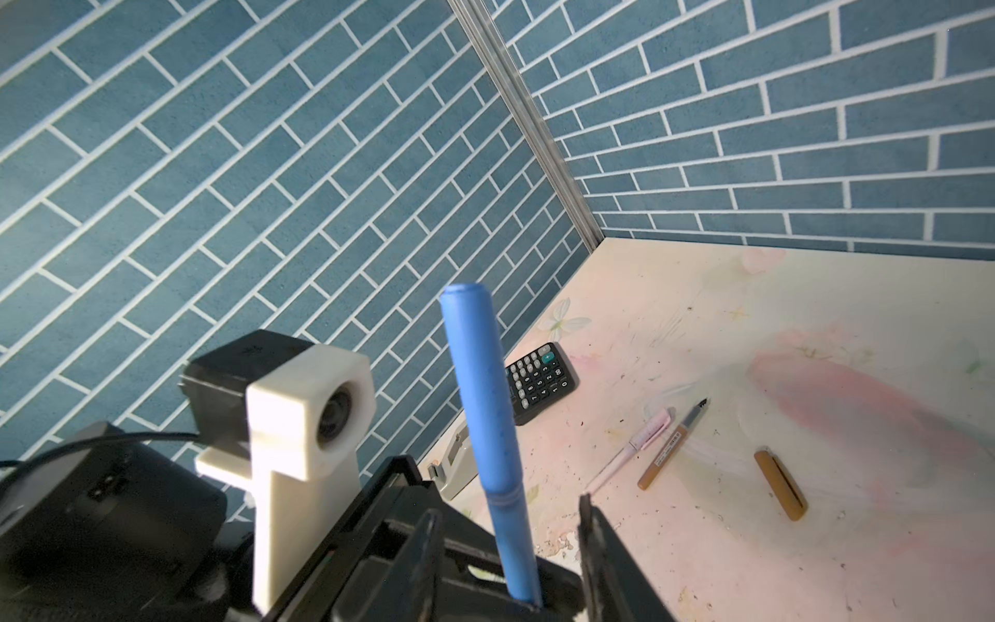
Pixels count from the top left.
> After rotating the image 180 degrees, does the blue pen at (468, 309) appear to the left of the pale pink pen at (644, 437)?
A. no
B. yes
A.
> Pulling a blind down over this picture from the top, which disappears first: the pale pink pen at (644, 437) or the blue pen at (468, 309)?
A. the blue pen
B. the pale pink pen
A.
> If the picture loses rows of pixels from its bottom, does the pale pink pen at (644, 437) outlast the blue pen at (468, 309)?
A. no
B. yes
A.
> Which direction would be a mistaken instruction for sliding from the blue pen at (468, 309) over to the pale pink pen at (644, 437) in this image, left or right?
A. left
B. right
A.
